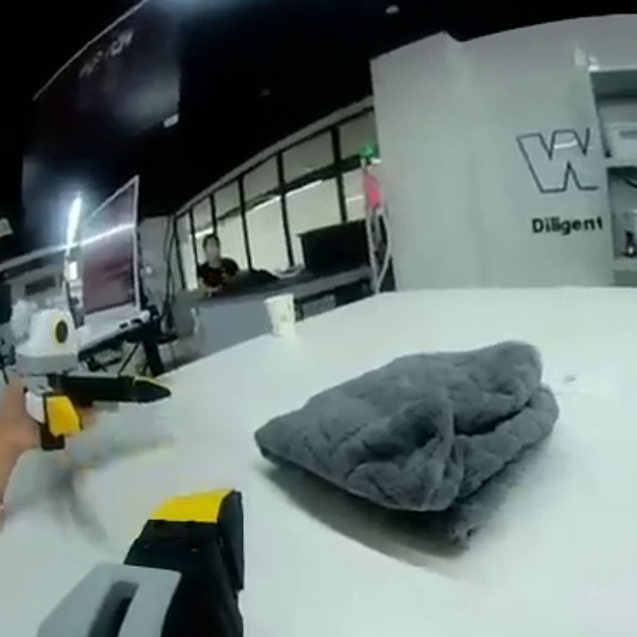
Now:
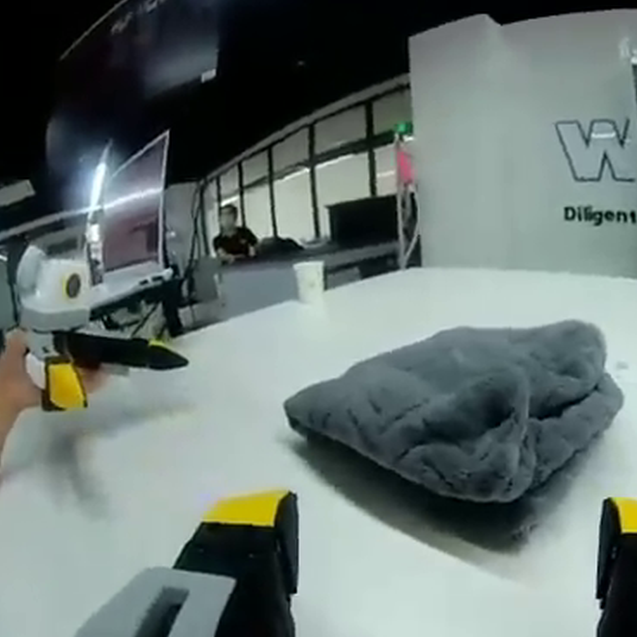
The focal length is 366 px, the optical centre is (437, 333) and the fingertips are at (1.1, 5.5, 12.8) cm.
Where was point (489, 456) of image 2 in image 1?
[416, 470]
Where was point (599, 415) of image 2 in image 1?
[529, 428]
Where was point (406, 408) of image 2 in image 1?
[348, 432]
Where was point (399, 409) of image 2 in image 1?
[343, 434]
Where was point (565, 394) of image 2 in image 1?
[496, 411]
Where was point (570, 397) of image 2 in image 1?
[501, 414]
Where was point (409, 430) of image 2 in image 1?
[353, 452]
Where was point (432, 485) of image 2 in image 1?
[376, 499]
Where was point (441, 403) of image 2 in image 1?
[380, 426]
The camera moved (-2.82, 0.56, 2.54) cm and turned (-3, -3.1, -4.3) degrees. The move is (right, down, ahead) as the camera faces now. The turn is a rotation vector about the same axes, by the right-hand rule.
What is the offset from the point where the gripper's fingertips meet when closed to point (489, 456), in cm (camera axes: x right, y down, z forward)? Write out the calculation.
Match in image 1: (416, 470)
Lens distortion: small
Without the rotation = (416, 470) rotated by (3, 3.1, 4.3) degrees = (427, 447)
Disparity in x = 427 - 489 = -62 px
Pixels from centre = 427 - 437 = -10 px
Depth = (focal length × move right - pixels from centre × move ahead) / disparity = (366 × (-2.82) - (-10) × 2.54) / (-62) = (-1032.12 - (-25.4)) / (-62) = -1006.72 / (-62) = 16.2 cm
Right of the camera ≈ 2.4 cm
Down from the camera ≈ 5.7 cm
From the fingertips = (right, down, depth) - fingertips = (2.4, 5.7, 16.2) - (1.1, 5.5, 12.8) = (1.3, 0.2, 3.4) cm
Between the fingers? no
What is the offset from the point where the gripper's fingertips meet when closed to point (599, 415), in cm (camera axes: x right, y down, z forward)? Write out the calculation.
Match in image 1: (529, 428)
Lens distortion: too large to triangulate
Estimated depth ≈ 19.6 cm
Right of the camera ≈ 9.6 cm
Down from the camera ≈ 4.8 cm
From the fingertips = (right, down, depth) - fingertips = (9.6, 4.8, 19.6) - (1.1, 5.5, 12.8) = (8.5, -0.7, 6.8) cm
Between the fingers? no
